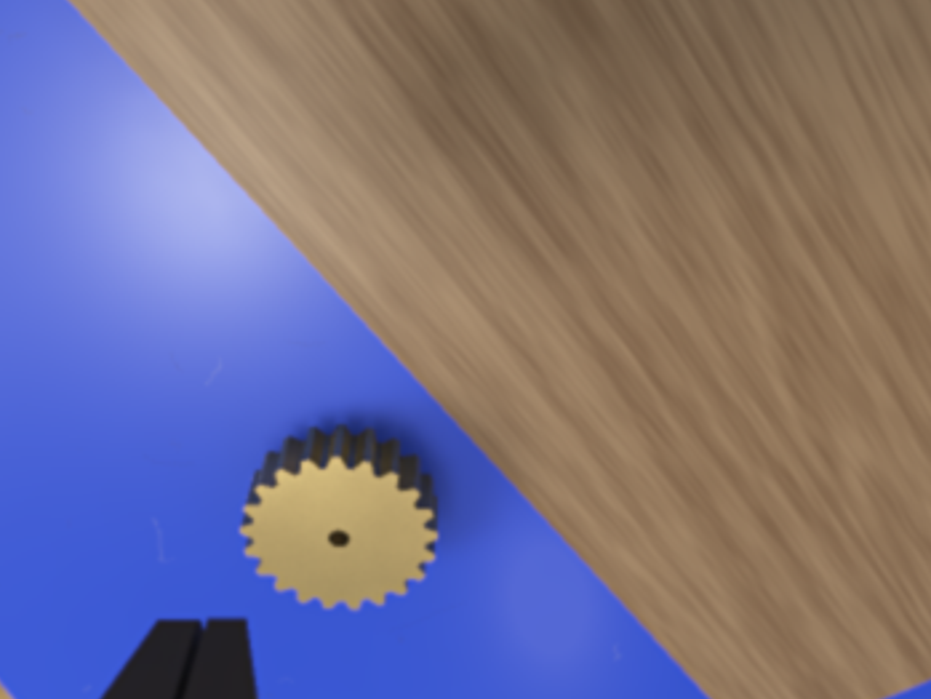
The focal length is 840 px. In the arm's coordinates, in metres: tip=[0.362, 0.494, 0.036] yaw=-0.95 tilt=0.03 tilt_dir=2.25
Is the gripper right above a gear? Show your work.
Gear: at (340, 518)
Spot straight below the gripper: (312, 293)
Offset right in the picture: about 0.005 m
Offset up in the picture: about -0.054 m
Picture right, in the arm's axes = (cos(yaw), sin(yaw)) = (cos(-0.95), sin(-0.95)) = (0.582, -0.813)
Picture up, in the arm's axes = (-sin(yaw), cos(yaw)) = (0.813, 0.582)
Move = offset right * picture right + offset up * picture up = 0.005 * (0.582, -0.813) + (-0.054) * (0.813, 0.582) = (-0.041, -0.035) m
New position = tip + move = (0.362, 0.494) + (-0.041, -0.035) = (0.321, 0.459) m
Distance to move = sqrt((-0.041)^2 + (-0.035)^2) = 0.054 m
Lined up (within 0.02 m)? 0.054 >= 0.02, so no
